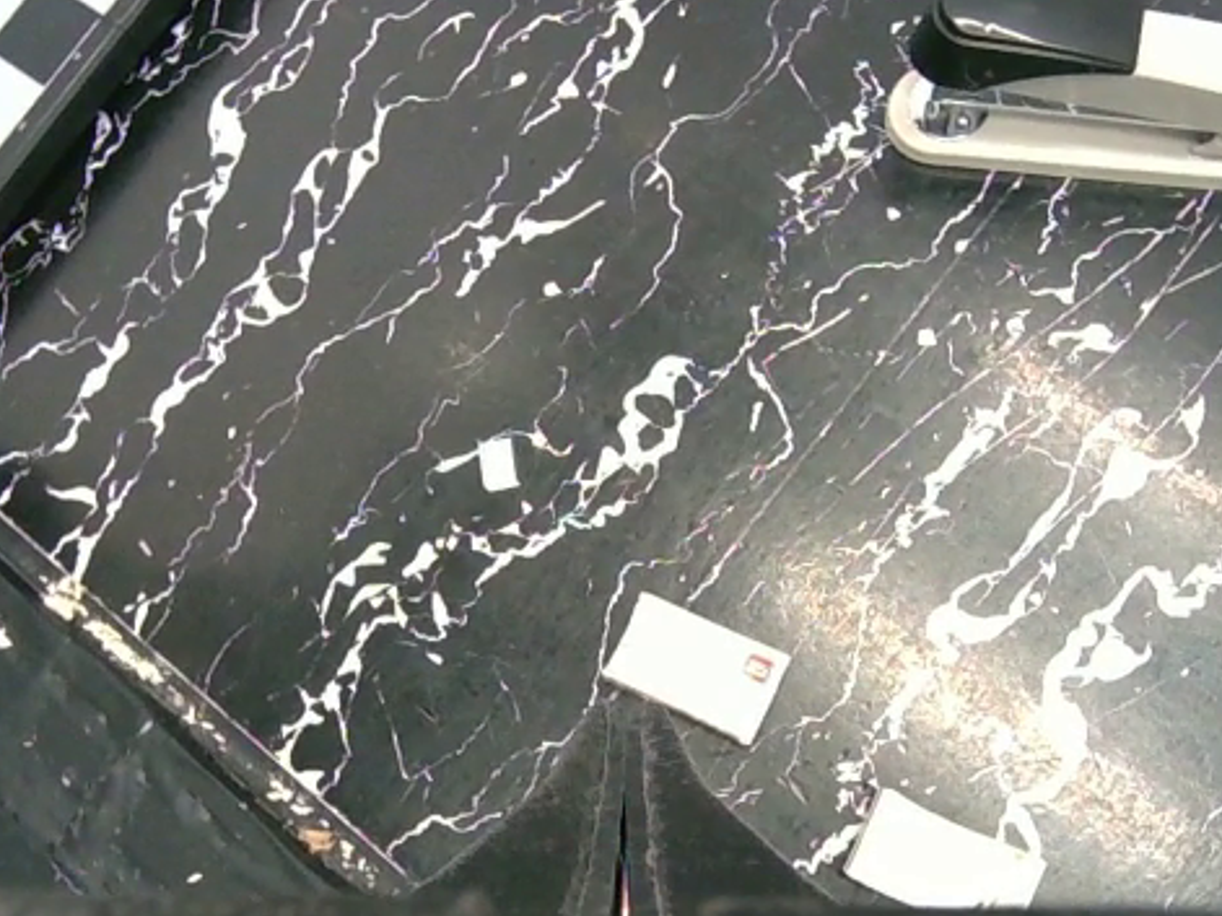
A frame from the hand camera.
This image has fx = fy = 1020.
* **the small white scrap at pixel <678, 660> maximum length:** 52 millimetres.
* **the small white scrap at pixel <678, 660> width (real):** 30 millimetres.
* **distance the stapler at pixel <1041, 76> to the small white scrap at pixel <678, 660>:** 216 millimetres.
